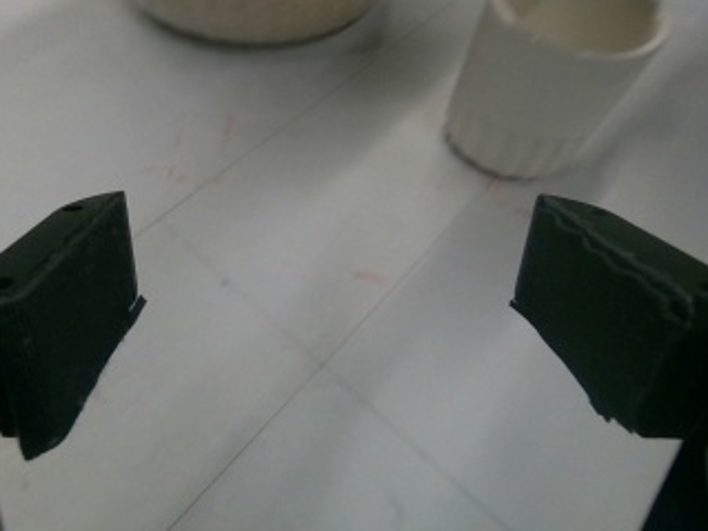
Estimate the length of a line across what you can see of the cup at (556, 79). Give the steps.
Actual span ≈ 6.0 cm
Edge pixels: (469, 47), (619, 102)
Span in the image = √((619 − 469)² + (102 − 47)²) = 160 px
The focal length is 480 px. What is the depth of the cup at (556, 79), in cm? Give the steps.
Distance from the camera = focal length × actual span / span in the image = 480 × 6.0 / 160 = 18.0 cm
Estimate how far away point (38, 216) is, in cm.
20.3
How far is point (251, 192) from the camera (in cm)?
21.4
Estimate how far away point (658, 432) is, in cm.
7.3
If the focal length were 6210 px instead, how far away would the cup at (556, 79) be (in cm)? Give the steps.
Distance from the camera = focal length × actual span / span in the image = 6210 × 6.0 / 160 = 232.9 cm
